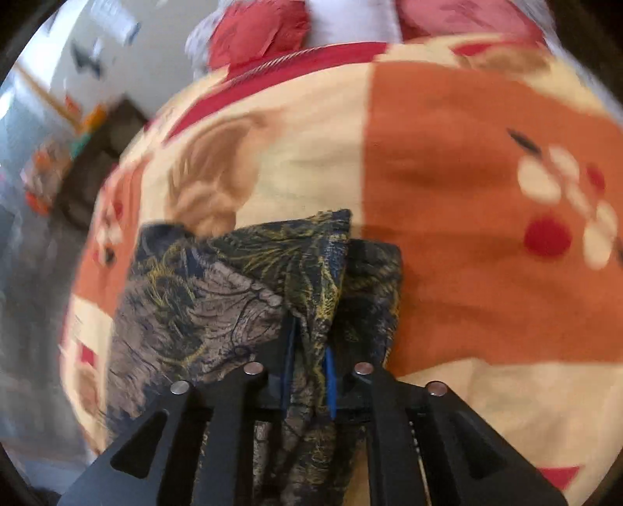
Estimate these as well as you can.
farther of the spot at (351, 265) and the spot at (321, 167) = the spot at (321, 167)
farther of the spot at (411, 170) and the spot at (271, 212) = the spot at (271, 212)
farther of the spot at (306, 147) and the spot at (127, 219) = the spot at (127, 219)
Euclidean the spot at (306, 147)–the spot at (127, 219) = 11.5 in
